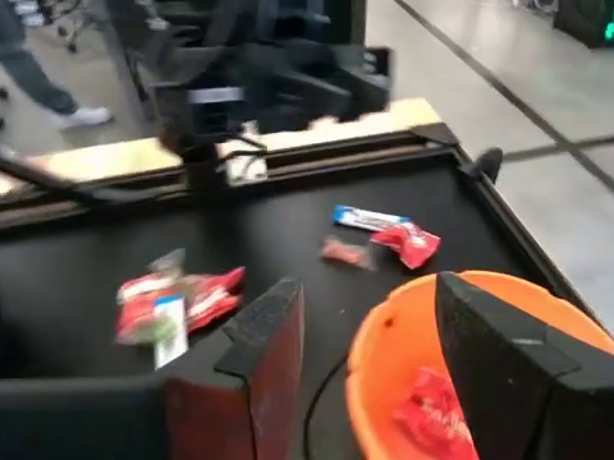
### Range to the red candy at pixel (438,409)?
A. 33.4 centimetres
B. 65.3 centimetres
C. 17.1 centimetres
A. 33.4 centimetres

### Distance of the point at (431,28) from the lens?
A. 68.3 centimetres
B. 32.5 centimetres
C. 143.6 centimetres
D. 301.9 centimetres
D. 301.9 centimetres

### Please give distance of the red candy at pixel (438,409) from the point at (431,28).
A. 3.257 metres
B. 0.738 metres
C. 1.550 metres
A. 3.257 metres

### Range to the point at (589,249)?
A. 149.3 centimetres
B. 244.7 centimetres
A. 149.3 centimetres

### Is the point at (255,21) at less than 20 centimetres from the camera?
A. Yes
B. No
B. No

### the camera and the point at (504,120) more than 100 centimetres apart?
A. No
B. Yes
B. Yes

